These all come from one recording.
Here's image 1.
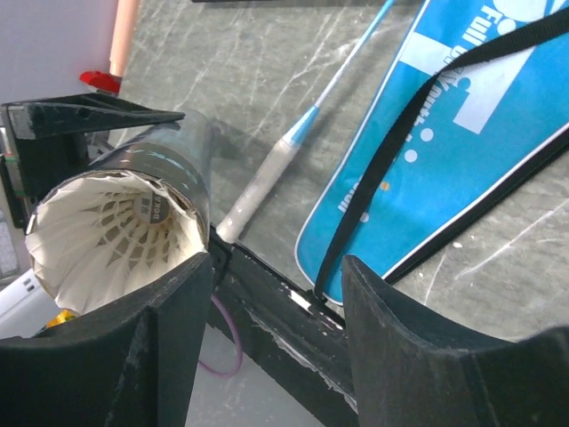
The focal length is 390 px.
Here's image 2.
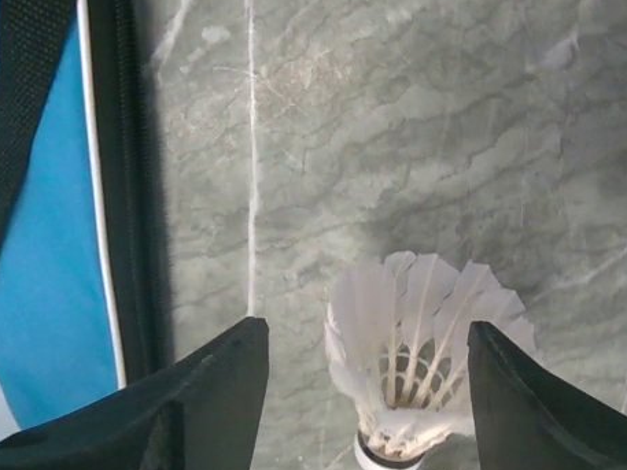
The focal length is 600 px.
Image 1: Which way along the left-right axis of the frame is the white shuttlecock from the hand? Left.
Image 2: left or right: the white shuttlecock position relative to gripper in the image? Right.
